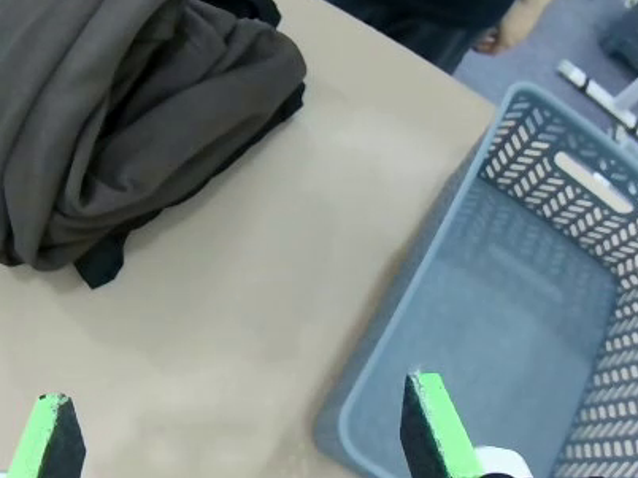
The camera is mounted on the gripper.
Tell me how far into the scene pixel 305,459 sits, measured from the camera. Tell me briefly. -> Depth: 40.5 cm.
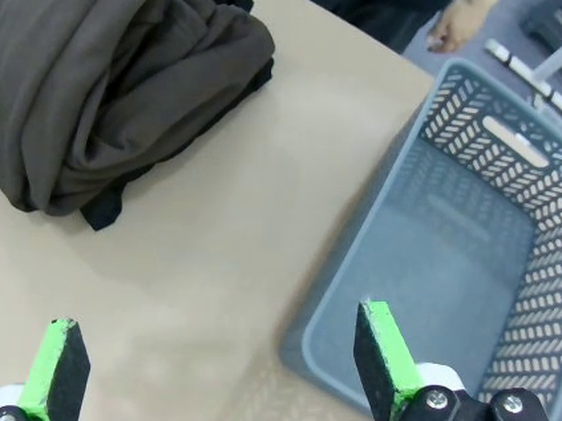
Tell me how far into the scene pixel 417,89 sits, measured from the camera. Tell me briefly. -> Depth: 54.4 cm.
